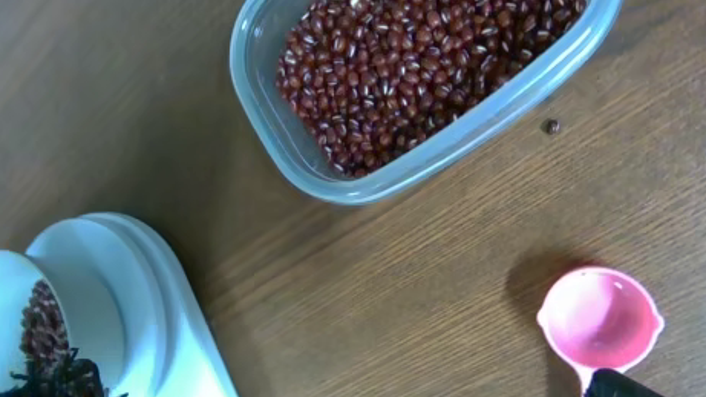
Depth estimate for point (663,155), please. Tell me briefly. Point (663,155) has a depth from the camera of 0.228m.
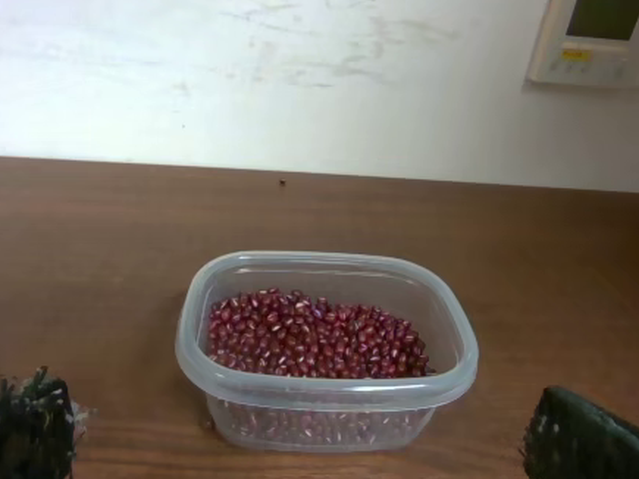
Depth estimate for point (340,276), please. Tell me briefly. Point (340,276) has a depth from the camera of 0.320m.
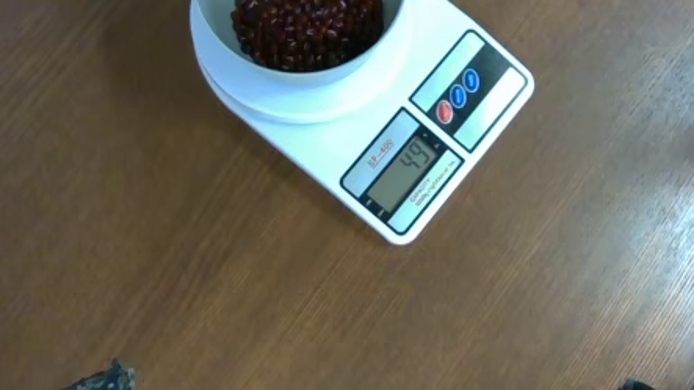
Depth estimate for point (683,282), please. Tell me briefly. Point (683,282) has a depth from the camera of 0.337m.
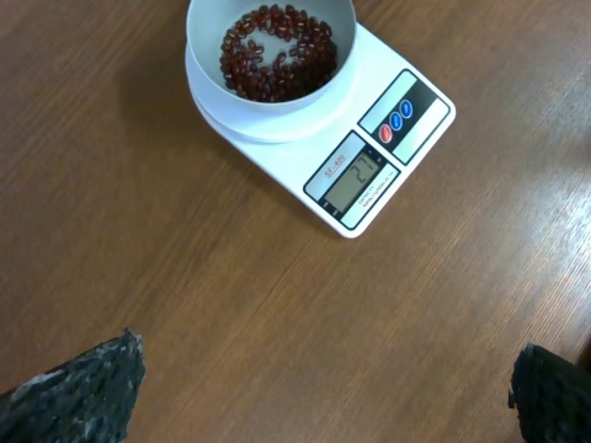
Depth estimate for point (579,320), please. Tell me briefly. Point (579,320) has a depth from the camera of 0.326m.
